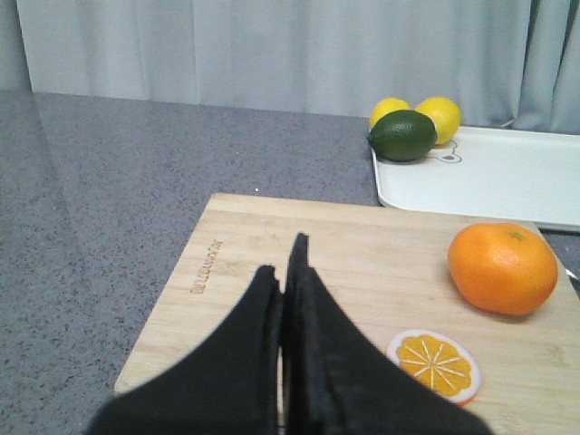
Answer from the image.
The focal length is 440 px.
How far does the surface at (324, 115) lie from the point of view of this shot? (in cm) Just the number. 75
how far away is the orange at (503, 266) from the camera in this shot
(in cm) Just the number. 31
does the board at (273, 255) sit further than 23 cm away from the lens yes
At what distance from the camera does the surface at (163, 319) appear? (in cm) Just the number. 32
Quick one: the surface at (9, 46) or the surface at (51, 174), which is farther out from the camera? surface at (9, 46)
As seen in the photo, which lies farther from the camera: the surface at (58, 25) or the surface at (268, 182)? surface at (58, 25)
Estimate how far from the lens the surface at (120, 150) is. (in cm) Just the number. 60
